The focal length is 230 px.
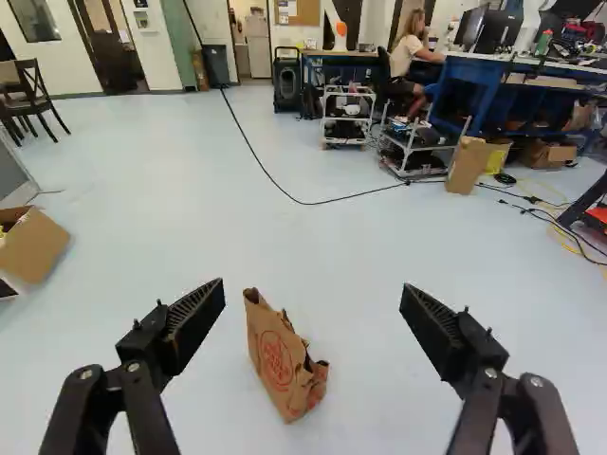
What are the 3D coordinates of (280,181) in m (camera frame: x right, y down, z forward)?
(-0.294, -0.541, 2.183)

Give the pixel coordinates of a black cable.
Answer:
(317, 203)

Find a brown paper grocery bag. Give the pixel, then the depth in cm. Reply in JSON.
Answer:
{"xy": [281, 359], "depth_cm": 76.9}

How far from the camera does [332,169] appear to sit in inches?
95.19

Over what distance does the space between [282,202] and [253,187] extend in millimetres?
381

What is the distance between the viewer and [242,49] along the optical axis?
6070 millimetres

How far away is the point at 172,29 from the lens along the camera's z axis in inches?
186.43

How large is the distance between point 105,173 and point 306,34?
19.265 feet

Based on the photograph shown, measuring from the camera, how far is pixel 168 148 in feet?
9.130

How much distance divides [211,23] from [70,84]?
137.84 inches

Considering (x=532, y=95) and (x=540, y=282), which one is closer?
(x=540, y=282)

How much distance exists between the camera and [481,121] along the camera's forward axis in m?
2.009

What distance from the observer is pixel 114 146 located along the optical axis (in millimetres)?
2825

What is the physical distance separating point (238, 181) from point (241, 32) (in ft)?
20.188

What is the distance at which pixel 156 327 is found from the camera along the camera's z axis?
12.2 cm

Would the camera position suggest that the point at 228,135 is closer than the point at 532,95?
No

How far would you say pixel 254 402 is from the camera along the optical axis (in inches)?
33.49

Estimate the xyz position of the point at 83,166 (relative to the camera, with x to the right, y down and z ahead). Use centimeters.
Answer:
(-241.8, -76.4, 237.2)

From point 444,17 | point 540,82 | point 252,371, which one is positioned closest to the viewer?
point 252,371
